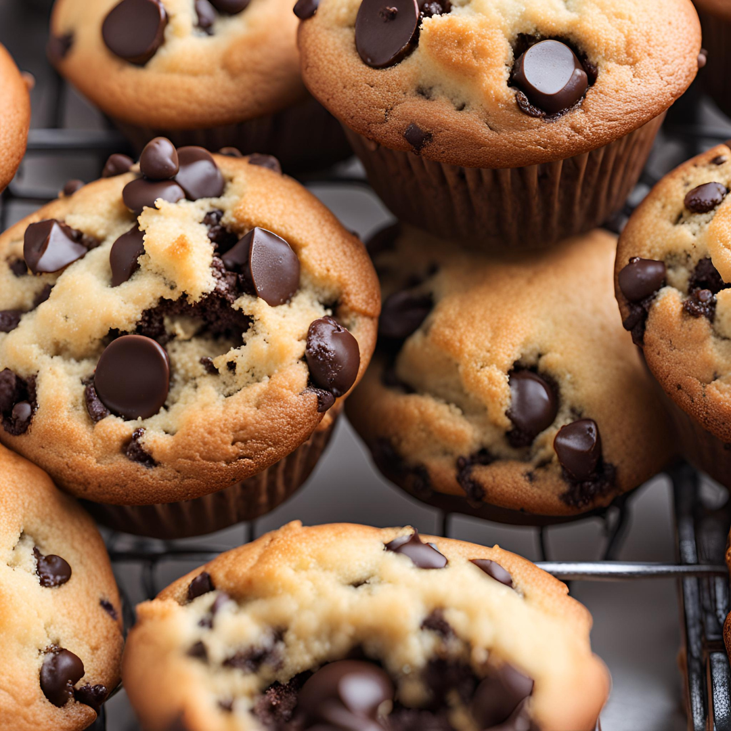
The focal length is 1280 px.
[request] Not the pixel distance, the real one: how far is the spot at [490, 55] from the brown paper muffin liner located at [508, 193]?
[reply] roughly 1.1 inches
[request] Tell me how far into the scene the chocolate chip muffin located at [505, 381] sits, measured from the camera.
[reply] Roughly 9.7 inches.
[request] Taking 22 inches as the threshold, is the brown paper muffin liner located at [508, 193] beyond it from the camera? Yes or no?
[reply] No
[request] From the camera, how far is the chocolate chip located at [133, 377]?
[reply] Looks like 8.9 inches.
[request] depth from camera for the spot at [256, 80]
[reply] Maybe 10.4 inches.
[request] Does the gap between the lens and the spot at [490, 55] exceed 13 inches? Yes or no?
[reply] No
